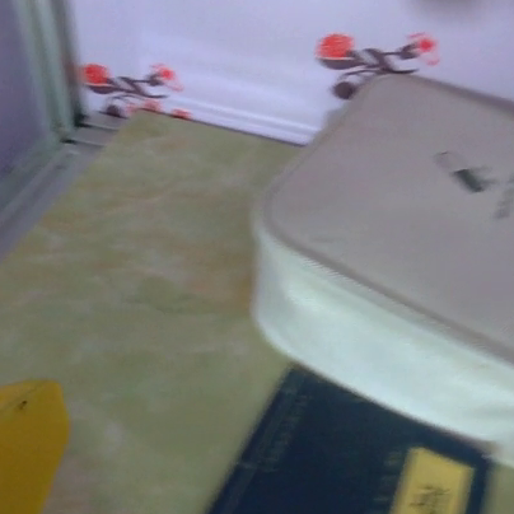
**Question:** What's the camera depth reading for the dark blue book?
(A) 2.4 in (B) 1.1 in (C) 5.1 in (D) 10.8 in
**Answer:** D

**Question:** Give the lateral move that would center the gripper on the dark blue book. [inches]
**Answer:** right 0.3 in

